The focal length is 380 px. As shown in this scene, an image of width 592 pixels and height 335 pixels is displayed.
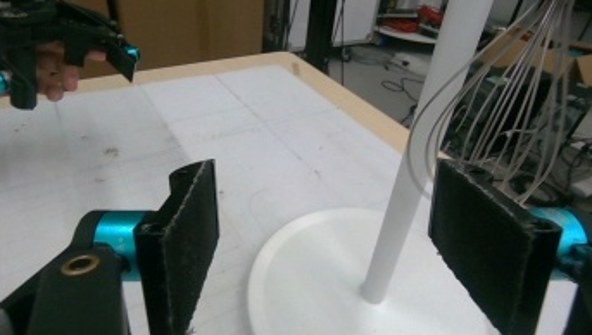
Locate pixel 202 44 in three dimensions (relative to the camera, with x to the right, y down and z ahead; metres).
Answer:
(-0.489, -0.647, 1.960)

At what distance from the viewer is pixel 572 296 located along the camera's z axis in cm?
33.8

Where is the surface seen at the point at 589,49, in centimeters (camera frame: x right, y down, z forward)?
(176.3, -71.1, 229.7)

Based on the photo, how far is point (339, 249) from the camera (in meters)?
0.346

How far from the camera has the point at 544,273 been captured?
0.238 ft

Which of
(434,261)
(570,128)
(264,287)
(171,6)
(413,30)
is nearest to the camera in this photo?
(264,287)

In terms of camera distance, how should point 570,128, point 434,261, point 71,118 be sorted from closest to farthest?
point 434,261 → point 71,118 → point 570,128

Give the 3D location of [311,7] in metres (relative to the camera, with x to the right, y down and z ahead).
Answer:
(0.062, -0.642, 1.515)

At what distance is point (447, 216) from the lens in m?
0.107

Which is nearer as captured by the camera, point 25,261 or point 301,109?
point 25,261

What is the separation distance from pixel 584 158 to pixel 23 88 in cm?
212.6

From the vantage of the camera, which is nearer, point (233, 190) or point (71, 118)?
point (233, 190)

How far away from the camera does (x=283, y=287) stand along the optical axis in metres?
0.306

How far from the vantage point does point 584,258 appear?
0.070 m

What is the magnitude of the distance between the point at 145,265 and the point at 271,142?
0.436 meters

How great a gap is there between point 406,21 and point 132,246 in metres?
3.214

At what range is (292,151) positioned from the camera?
49.2cm

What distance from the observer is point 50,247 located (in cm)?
33.1

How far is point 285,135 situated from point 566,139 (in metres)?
1.509

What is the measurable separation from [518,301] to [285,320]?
232 mm

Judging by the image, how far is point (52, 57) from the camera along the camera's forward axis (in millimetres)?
375

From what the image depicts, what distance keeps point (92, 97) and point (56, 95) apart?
194 millimetres

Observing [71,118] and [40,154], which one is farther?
[71,118]
